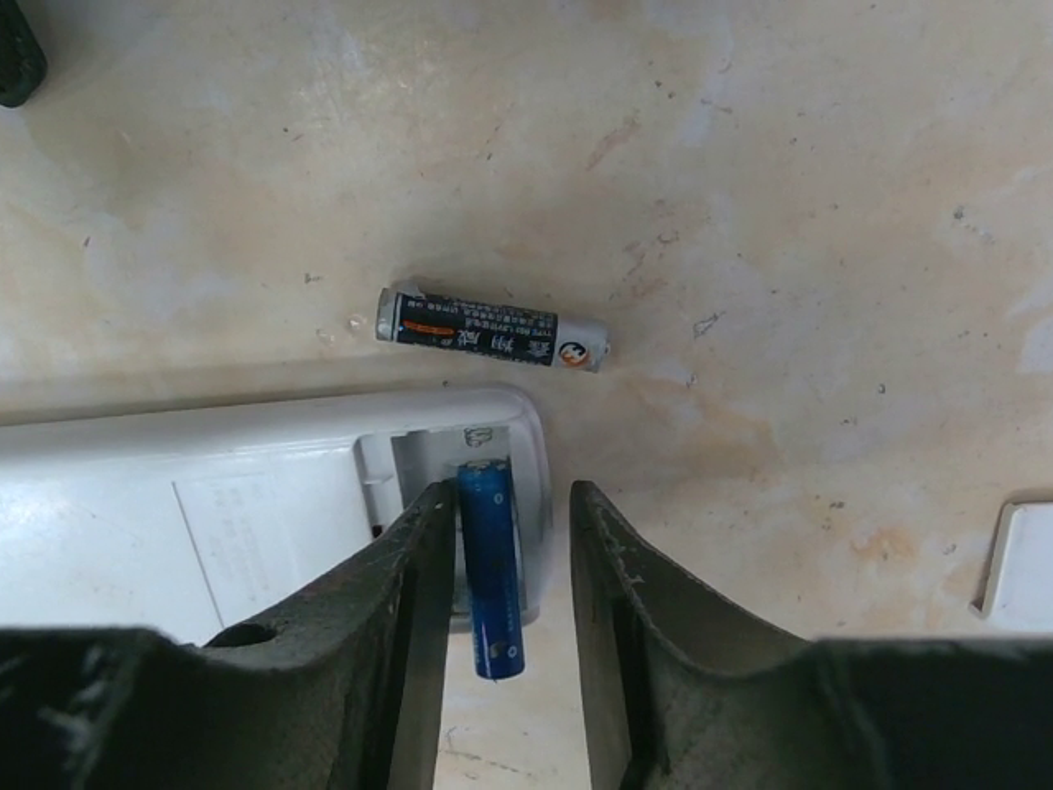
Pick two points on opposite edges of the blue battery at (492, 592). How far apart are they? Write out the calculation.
True size ~ 4.5 cm
Opposite edges: (483, 460), (499, 679)
Apparent size = sqrt((499 - 483)**2 + (679 - 460)**2) = 220 px
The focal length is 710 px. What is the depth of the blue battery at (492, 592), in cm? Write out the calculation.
Distance = focal length * true size / apparent size = 710 * 4.5 / 220 = 14.5 cm
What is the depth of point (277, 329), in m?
0.137
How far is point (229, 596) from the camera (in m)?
0.143
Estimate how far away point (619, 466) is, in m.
0.152
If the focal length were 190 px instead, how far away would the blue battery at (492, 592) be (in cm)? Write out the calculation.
Distance = focal length * true size / apparent size = 190 * 4.5 / 220 = 3.9 cm
